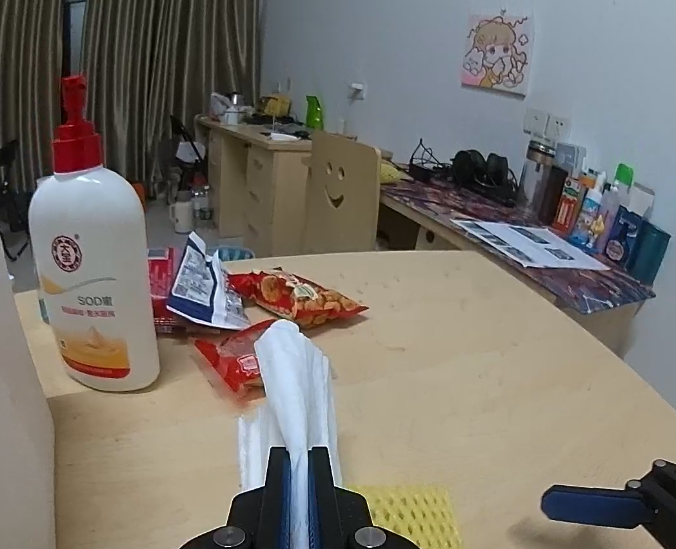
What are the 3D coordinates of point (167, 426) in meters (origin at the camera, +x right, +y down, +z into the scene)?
(-0.098, 0.085, 0.201)

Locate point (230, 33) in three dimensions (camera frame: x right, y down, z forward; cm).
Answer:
(-80.3, -207.9, 280.9)

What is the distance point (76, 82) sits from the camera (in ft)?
0.47

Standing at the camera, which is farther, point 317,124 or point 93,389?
point 317,124

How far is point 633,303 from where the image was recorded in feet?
1.98

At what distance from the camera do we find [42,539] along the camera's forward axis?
10.3 cm

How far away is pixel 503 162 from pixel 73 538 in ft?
4.05

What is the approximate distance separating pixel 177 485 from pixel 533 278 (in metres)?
0.54

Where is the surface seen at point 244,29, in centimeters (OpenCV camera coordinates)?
(-69.2, -211.8, 283.2)

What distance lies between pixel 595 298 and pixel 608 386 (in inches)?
10.66

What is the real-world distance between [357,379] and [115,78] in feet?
10.66

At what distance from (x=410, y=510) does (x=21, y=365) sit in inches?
8.02

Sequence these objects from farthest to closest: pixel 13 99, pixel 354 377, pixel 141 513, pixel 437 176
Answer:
pixel 13 99
pixel 437 176
pixel 354 377
pixel 141 513

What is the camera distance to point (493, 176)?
3.528 ft

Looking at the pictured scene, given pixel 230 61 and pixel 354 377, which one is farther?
pixel 230 61

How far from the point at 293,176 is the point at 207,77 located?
2100mm

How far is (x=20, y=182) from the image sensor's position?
2.42 m

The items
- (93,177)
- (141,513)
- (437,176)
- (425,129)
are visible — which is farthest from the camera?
(425,129)

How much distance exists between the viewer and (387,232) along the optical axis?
97.4 cm

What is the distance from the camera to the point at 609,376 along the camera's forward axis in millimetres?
342

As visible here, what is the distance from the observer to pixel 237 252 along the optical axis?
160.8 centimetres

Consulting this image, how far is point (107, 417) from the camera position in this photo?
197 millimetres
